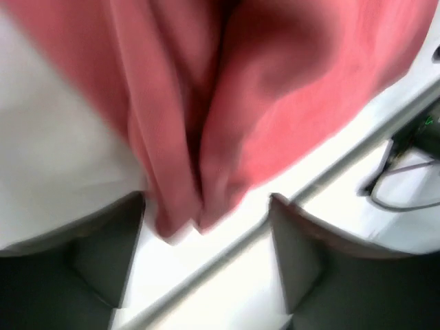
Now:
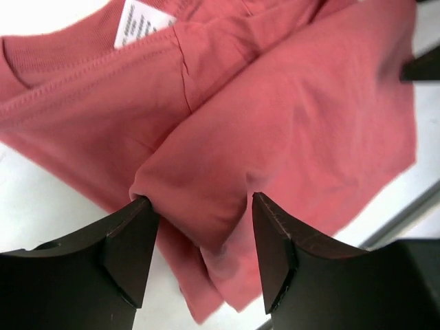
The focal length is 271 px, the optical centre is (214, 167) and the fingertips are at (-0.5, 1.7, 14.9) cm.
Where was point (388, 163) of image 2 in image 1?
[388, 65]
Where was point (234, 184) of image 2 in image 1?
out of view
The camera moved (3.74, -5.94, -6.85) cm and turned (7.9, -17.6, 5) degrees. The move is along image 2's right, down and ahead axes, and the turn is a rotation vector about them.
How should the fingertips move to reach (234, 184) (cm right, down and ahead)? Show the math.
Same point in image 1: out of view, so can't triangulate
Estimated depth ~ 15.3 cm
Right of the camera = (x - centre x) * depth / focal length = (234 - 214) * 15.3 / 271 = 1.1 cm
Down from the camera = (y - centre y) * depth / focal length = (184 - 167) * 15.3 / 271 = 1.0 cm
Offset = (right, down, depth) - fingertips = (1.1, 1.0, 15.3) - (-0.5, 1.7, 14.9) = (1.6, -0.7, 0.4) cm
If I closed now, would that point be between the fingertips? maybe
